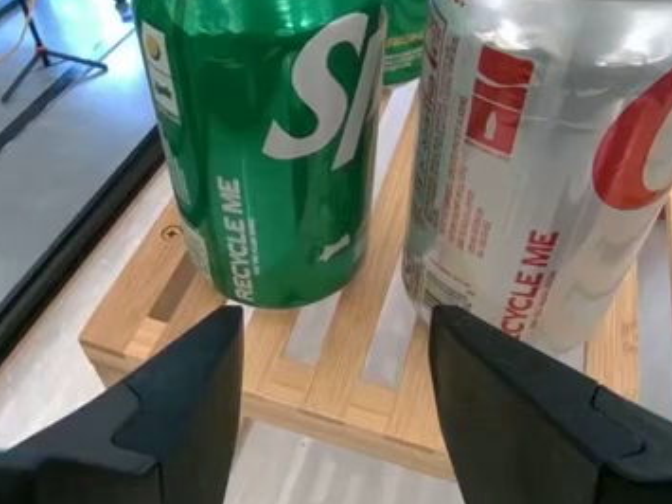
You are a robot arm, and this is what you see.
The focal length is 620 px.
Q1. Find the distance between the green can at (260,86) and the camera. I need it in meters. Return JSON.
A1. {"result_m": 0.139}

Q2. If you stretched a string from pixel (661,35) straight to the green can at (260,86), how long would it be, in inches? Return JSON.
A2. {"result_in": 3.1}

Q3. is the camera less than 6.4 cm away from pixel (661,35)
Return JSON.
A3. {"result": false}

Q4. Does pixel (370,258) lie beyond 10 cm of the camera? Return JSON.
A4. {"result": true}

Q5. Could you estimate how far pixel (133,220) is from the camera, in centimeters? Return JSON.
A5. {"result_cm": 47.8}

